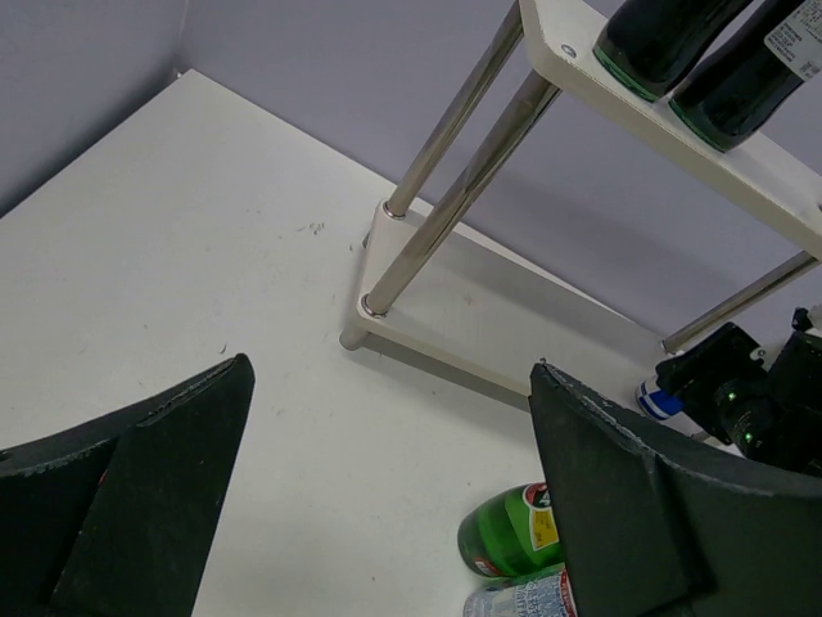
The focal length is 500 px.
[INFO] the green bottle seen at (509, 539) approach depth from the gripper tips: 4.0 centimetres
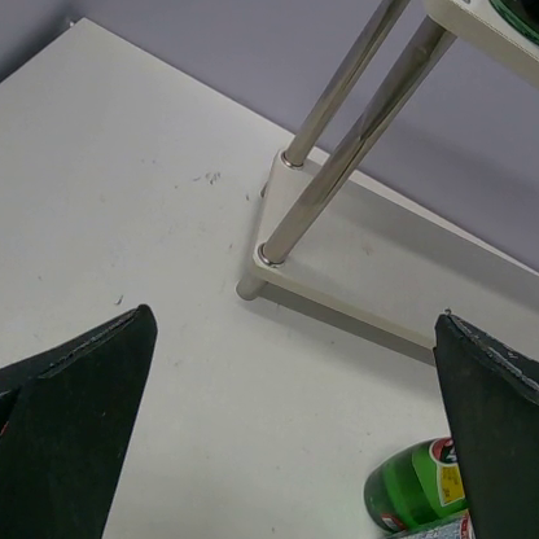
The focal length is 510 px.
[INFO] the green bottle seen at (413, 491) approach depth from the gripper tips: 4.1 centimetres
